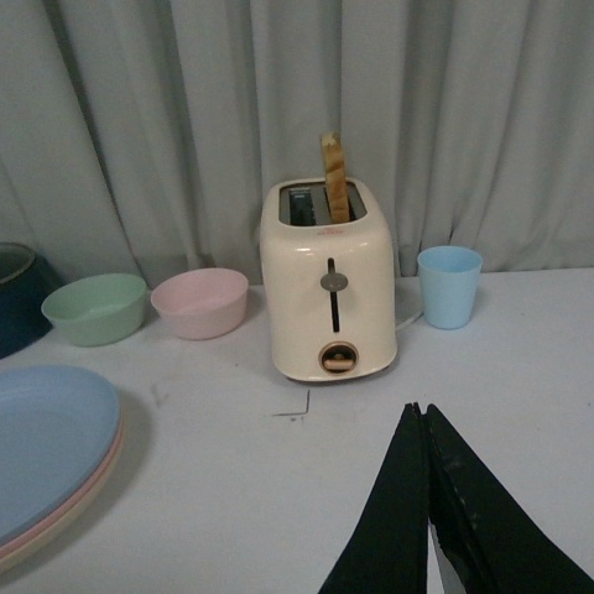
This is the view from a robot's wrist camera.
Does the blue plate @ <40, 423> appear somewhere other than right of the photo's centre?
yes
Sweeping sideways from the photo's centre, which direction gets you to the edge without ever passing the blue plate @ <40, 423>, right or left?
right
